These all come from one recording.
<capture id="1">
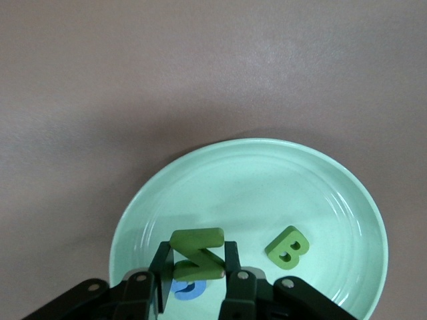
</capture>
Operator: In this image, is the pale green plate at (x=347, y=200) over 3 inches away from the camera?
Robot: Yes.
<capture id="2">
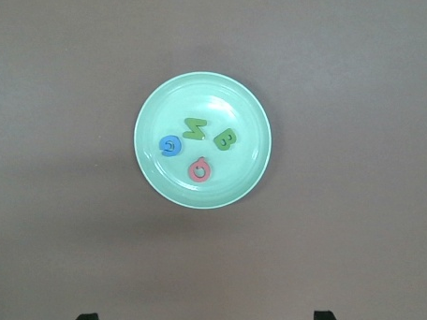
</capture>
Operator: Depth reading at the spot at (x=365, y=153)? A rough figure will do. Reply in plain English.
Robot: 21 inches from the camera.
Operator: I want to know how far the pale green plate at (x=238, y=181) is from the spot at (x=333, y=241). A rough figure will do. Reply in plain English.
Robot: Around 7 inches.
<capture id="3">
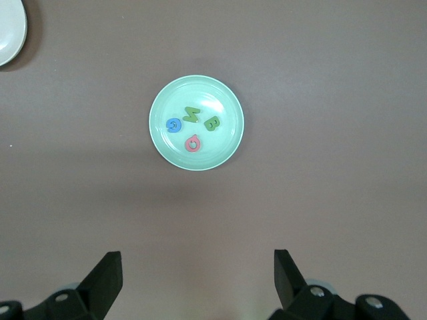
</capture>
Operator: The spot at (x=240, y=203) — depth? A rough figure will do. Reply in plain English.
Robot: Approximately 23 inches.
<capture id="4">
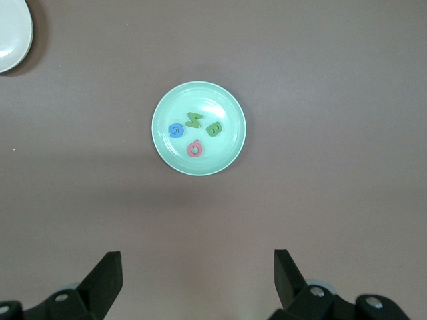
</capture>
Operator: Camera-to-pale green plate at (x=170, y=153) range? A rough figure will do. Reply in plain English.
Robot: That's 22 inches.
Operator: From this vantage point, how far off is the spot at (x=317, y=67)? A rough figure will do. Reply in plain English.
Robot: About 21 inches.
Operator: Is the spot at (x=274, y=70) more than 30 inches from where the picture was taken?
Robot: No.
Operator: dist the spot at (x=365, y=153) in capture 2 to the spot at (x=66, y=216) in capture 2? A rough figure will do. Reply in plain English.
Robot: About 19 inches apart.
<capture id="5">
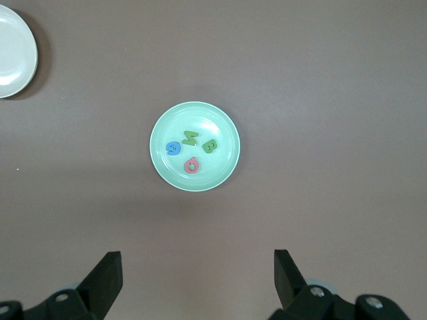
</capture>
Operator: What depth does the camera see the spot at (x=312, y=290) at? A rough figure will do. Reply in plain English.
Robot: The depth is 4 inches.
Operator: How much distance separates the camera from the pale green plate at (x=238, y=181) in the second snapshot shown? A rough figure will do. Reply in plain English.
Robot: Close to 22 inches.
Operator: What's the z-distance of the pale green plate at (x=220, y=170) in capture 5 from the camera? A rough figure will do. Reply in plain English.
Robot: Looks like 23 inches.
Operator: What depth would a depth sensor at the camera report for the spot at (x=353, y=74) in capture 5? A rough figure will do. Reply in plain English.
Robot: Looks like 22 inches.
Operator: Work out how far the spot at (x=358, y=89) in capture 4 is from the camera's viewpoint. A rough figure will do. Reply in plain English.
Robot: It's about 22 inches away.
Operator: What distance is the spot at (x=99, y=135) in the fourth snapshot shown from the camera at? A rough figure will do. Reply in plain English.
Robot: That's 23 inches.
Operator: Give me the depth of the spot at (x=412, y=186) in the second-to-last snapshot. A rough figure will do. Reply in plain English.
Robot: Roughly 23 inches from the viewpoint.
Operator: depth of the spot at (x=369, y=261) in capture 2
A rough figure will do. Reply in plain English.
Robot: That's 22 inches.
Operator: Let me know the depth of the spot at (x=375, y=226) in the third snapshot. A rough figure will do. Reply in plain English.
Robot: Its depth is about 24 inches.
